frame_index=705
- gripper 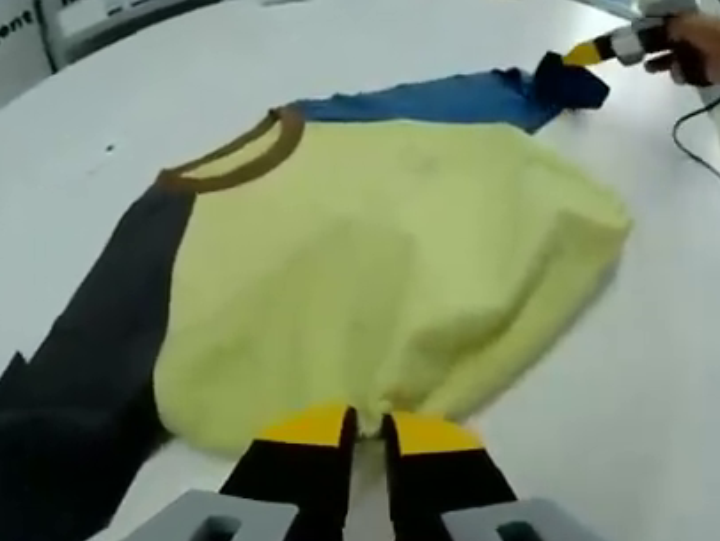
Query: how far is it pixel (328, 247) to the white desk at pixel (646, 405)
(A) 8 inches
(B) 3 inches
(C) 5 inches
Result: (A)
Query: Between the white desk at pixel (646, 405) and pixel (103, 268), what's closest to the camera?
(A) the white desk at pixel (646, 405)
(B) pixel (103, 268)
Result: (A)
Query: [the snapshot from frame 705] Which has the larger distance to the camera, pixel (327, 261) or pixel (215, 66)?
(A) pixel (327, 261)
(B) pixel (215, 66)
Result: (B)
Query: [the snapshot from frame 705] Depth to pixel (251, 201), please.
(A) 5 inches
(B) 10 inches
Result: (B)
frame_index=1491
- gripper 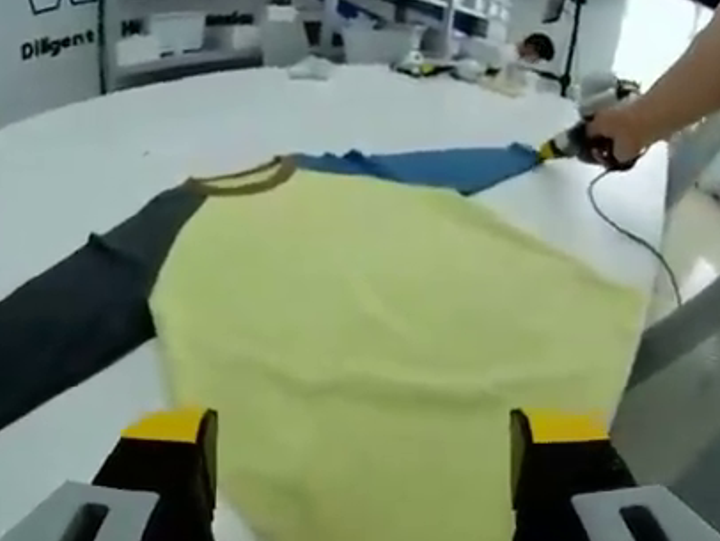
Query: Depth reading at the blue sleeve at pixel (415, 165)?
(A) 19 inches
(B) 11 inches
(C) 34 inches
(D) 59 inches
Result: (A)
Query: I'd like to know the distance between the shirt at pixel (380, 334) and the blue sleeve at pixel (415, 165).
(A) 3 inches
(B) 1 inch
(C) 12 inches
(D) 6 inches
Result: (C)
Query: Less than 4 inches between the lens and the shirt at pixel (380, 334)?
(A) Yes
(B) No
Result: (B)
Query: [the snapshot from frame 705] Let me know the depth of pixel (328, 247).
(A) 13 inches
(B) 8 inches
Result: (B)
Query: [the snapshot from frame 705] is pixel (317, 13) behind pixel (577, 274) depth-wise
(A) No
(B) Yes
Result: (B)
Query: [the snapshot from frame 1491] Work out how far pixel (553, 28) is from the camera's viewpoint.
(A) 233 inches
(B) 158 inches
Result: (B)
